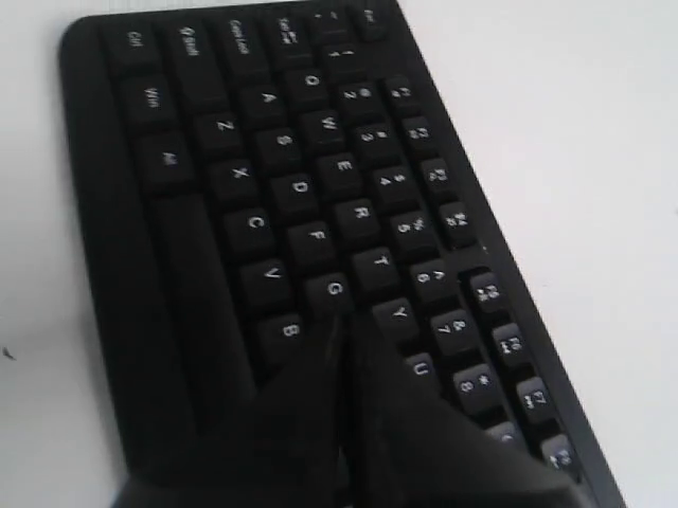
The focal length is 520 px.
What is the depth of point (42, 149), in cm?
18.5
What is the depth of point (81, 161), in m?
0.18
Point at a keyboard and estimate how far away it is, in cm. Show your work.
Position in the image: (273, 179)
Edge pixels: (93, 295), (504, 242)
Apparent span = sqrt((504 - 93)^2 + (295 - 242)^2) = 414 px
Physical span: about 14.6 cm
Distance from the camera = focal length * physical span / apparent span = 520 * 14.6 / 414 = 18.3 cm
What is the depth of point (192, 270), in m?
0.17
